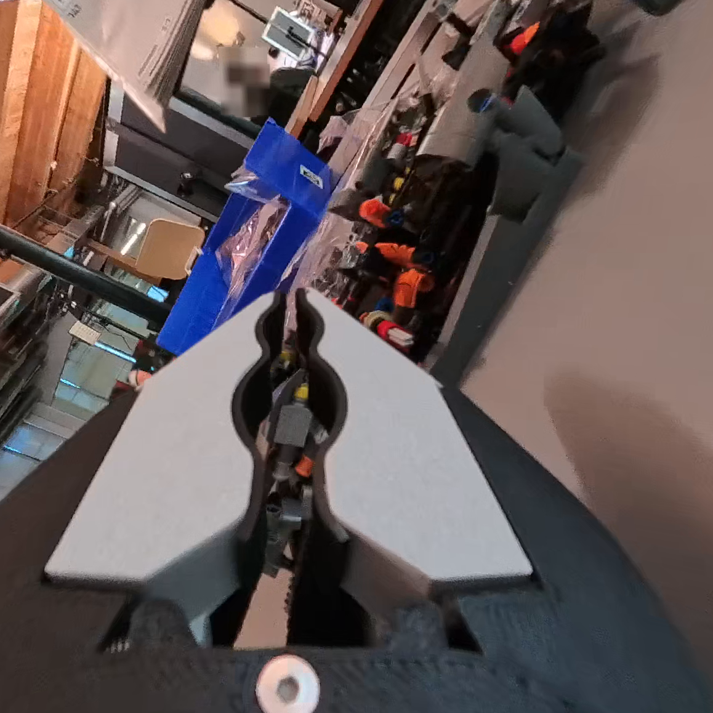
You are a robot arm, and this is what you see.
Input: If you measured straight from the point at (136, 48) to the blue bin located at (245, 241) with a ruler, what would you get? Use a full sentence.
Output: The Euclidean distance from the point at (136, 48) to the blue bin located at (245, 241) measures 28.0 cm.
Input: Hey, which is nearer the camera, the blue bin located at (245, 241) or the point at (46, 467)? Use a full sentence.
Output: Between the blue bin located at (245, 241) and the point at (46, 467), the one that comes first in depth is the point at (46, 467).
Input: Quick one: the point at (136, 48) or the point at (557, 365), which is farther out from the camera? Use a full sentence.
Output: Of the point at (557, 365) and the point at (136, 48), the one farther from the camera is the point at (136, 48).
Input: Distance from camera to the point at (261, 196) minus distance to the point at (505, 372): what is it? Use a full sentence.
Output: From the camera, the point at (261, 196) is more distant than the point at (505, 372) by 32.2 cm.
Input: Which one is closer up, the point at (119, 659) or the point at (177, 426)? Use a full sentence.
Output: In the comparison between the point at (119, 659) and the point at (177, 426), the closer to the camera is the point at (119, 659).
